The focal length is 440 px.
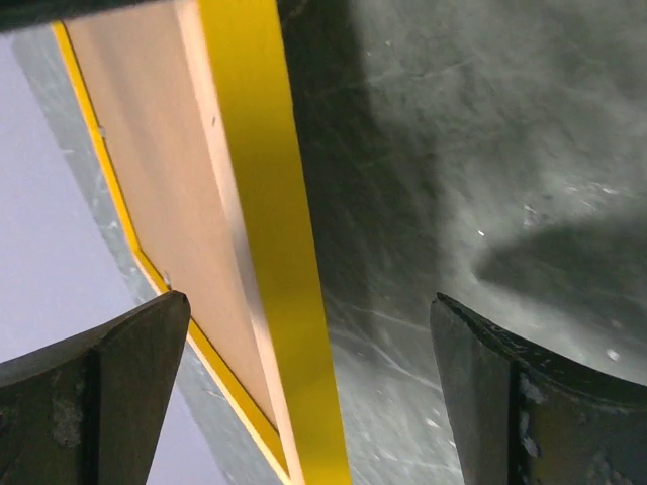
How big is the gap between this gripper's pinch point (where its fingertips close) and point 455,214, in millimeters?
59

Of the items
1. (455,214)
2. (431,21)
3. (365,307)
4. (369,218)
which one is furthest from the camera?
(365,307)

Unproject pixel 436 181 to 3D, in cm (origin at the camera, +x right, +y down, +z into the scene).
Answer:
(4.0, -2.1, 15.3)

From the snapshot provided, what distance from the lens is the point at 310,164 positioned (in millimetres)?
201

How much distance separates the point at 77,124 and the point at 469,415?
507 mm

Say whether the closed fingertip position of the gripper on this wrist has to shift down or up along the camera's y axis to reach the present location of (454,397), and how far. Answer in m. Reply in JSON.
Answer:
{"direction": "down", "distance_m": 0.024}

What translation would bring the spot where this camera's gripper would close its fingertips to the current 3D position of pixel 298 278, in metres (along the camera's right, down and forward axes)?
(-0.002, -0.008, -0.023)

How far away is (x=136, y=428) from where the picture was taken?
0.354 feet

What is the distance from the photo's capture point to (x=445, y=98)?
138 mm

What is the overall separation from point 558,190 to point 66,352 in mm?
130

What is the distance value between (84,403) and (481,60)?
5.16 inches

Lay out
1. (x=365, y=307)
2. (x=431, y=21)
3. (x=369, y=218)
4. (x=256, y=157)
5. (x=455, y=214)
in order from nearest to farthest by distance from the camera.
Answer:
(x=256, y=157) < (x=431, y=21) < (x=455, y=214) < (x=369, y=218) < (x=365, y=307)

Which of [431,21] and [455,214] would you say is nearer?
[431,21]

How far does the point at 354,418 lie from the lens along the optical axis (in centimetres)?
26.6

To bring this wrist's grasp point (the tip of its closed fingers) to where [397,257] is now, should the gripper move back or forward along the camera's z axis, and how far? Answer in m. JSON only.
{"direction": "forward", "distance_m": 0.033}

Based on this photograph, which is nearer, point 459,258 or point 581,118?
point 581,118

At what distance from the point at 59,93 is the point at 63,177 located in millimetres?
138

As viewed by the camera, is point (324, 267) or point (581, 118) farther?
point (324, 267)

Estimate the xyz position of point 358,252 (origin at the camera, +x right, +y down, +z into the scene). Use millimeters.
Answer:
(16, 4, 200)

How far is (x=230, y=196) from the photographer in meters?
0.113

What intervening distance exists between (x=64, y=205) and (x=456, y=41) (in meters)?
0.588

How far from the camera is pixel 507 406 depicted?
85 mm

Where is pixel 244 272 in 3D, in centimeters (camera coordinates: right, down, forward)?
(-2.3, 0.9, 12.5)

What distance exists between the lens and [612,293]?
0.123 meters

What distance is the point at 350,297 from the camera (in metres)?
0.220

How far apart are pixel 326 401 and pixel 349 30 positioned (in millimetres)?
130

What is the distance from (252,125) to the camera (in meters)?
0.107
